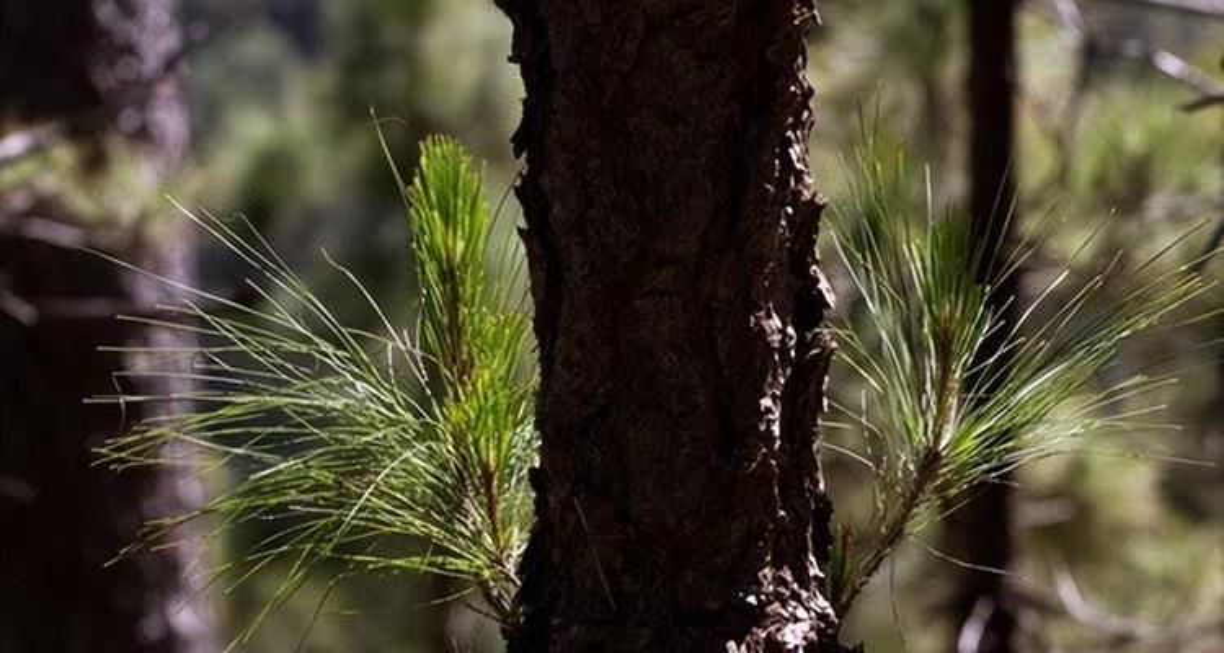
The physical width of the small pine sprout near [363, 407] comes out to 0.28 m.
